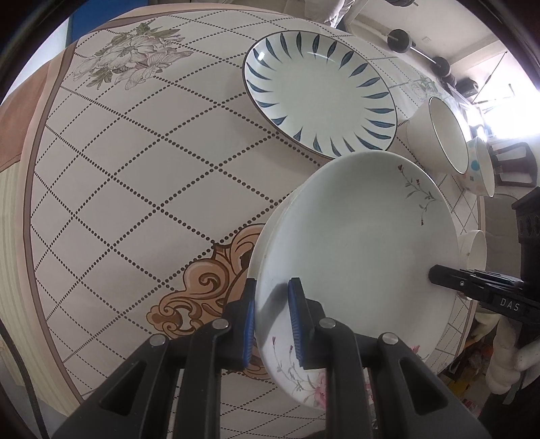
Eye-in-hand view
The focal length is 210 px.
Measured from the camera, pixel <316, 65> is 7.6 inches away.
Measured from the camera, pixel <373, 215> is 6.0 inches away.
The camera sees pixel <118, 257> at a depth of 6.1 inches.
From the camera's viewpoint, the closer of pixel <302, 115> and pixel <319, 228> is pixel <319, 228>.
